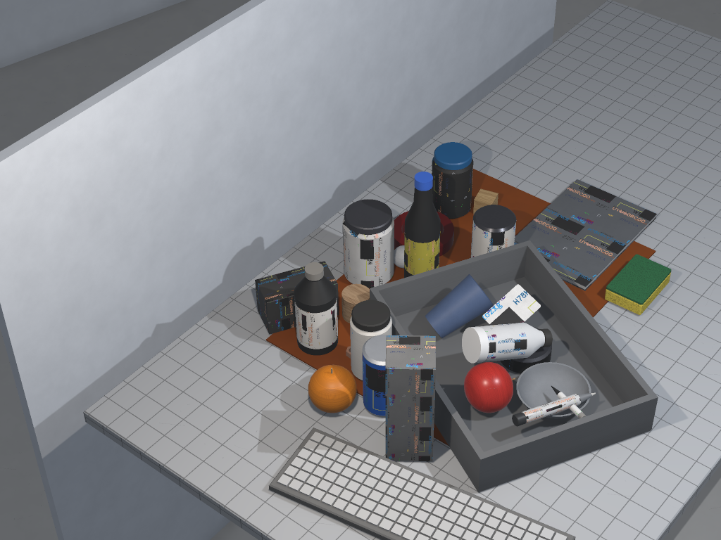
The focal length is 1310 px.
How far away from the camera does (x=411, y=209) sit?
7.141ft

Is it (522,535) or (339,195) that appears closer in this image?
(522,535)

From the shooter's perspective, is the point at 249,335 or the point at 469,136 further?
the point at 469,136

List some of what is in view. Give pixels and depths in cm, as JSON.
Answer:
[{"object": "keyboard", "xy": [394, 497], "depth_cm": 192.3}, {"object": "marker", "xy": [549, 408], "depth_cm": 199.9}]

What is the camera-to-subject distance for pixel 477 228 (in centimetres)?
224.1

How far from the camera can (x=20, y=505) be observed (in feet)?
9.688

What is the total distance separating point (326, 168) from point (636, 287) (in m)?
0.702

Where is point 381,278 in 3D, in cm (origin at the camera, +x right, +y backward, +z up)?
(3.7, -226.7, -1.4)

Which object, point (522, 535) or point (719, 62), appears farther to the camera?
point (719, 62)

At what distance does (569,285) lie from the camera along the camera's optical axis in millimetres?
2279

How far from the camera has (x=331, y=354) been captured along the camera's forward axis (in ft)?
7.091

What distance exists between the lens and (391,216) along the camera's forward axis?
2.214 metres

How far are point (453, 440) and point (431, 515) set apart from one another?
13.7cm

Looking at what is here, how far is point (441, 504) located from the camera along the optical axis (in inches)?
75.24

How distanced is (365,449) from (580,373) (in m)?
0.368

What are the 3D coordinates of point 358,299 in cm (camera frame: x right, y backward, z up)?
(-0.3, -218.8, -5.0)

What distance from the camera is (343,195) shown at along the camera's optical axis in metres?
2.716

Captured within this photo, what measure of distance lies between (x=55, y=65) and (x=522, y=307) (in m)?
2.596
